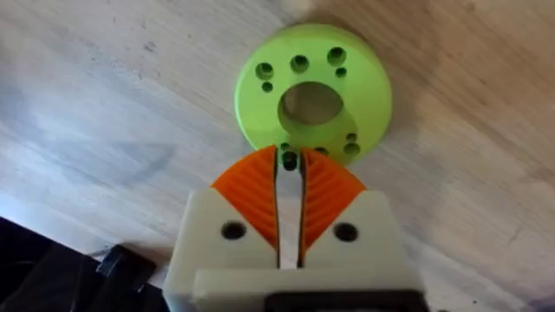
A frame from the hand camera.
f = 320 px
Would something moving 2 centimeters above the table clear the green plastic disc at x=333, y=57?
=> No.
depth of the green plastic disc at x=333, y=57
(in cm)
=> 16.9
